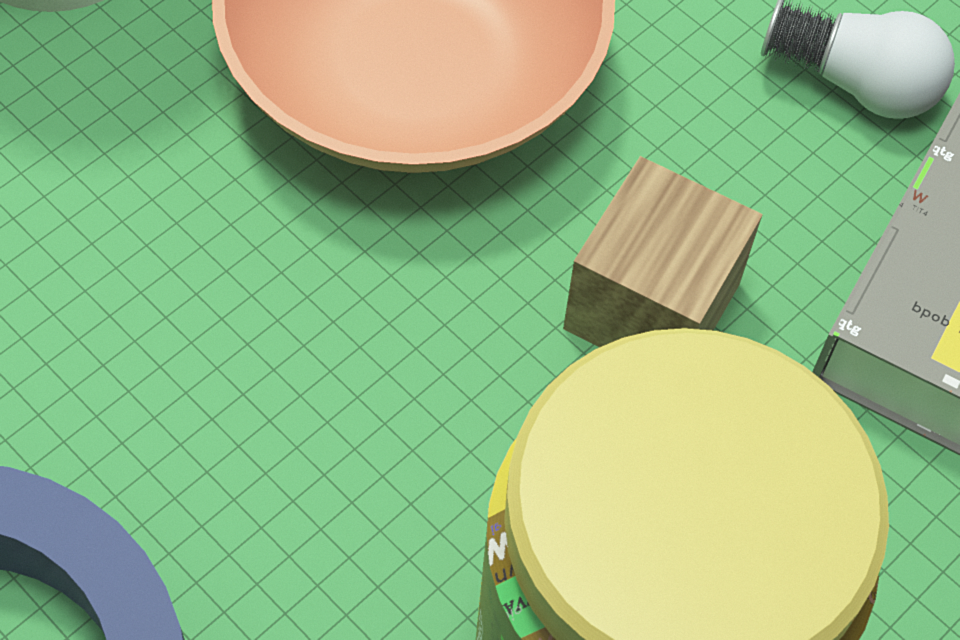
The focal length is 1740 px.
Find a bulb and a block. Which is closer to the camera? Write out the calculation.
Bulb: at (869, 55), depth: about 43.9 cm
Block: at (659, 258), depth: about 39.6 cm
Compare the depths: 39.6 < 43.9
Closer: block
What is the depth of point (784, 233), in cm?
43.8
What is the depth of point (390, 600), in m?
0.387
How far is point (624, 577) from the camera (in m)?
0.288
